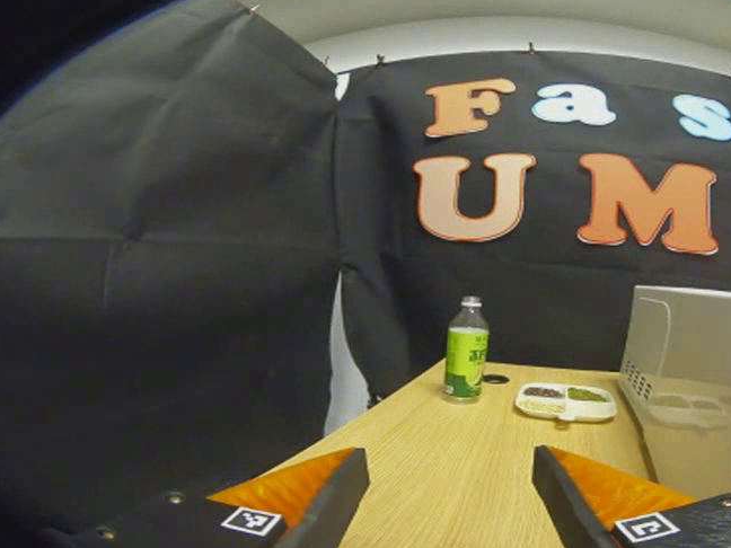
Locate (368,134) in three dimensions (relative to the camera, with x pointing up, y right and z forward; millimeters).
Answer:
(531, -13, 1137)

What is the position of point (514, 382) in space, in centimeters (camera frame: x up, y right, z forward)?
(-25.4, 30.2, 66.2)

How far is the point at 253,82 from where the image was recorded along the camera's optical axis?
0.843 meters

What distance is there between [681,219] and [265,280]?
1.060 metres

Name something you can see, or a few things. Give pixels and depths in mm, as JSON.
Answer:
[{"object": "worktop", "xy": [448, 532], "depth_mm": 225}]

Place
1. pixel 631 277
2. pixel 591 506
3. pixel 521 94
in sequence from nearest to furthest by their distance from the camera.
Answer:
pixel 591 506, pixel 631 277, pixel 521 94

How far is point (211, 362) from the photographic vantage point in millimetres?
730

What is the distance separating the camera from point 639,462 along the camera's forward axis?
11.30 inches

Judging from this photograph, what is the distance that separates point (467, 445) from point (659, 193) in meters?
0.828

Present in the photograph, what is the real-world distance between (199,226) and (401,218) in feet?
1.895

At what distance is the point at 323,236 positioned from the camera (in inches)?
42.74

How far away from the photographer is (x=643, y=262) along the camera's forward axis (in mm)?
695

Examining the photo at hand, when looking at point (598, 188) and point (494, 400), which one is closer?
point (494, 400)

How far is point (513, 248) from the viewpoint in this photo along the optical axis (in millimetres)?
870

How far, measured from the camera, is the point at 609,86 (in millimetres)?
752

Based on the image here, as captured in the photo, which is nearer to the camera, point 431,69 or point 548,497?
point 548,497

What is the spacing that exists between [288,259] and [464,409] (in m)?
0.620

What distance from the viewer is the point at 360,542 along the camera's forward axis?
21.7 centimetres
